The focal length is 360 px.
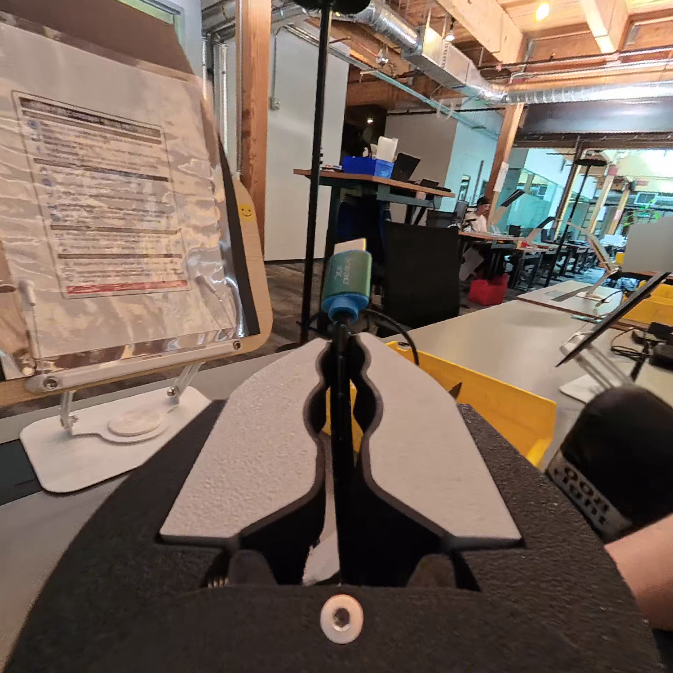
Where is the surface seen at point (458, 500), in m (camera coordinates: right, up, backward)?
(0.024, -0.032, -0.067)

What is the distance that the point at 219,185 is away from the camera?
1.543ft

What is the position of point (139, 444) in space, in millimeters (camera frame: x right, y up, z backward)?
(-253, -144, -465)

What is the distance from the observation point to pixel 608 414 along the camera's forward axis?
131 mm

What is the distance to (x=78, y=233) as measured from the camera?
36.9 centimetres

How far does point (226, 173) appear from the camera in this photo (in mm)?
485

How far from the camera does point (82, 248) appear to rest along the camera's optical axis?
37.0cm

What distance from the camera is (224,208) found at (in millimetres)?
475

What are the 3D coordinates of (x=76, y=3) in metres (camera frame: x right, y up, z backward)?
(-0.265, 0.337, -0.410)

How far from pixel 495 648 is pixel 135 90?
52.1cm

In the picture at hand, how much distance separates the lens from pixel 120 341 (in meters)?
0.384

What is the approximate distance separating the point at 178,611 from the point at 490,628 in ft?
0.140

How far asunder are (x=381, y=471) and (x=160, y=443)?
18.88 inches

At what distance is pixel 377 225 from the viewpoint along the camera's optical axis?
3367 millimetres

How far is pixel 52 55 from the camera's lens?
359mm
